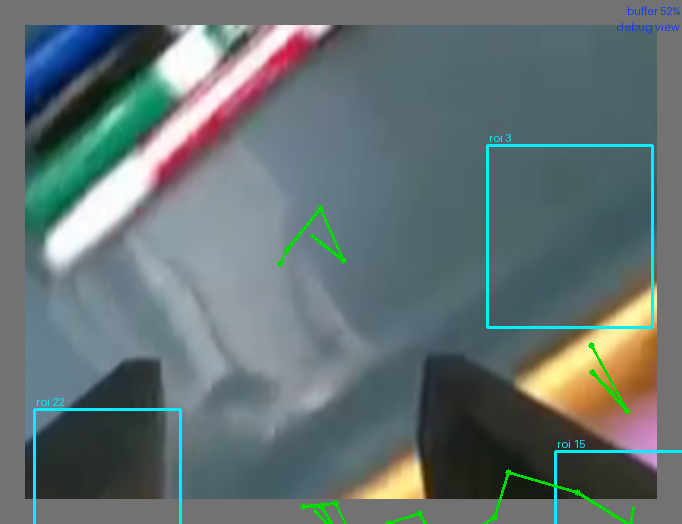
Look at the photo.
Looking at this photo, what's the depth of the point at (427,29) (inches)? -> About 9.4 inches.
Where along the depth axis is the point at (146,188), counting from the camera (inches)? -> About 9.2 inches.
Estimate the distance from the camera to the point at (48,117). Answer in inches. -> About 9.2 inches.
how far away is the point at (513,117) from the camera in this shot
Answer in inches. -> About 9.2 inches.
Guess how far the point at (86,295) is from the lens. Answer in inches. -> About 9.3 inches.
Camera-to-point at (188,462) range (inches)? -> About 9.0 inches.
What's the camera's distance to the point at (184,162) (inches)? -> About 9.3 inches.
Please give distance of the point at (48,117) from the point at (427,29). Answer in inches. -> About 3.6 inches.
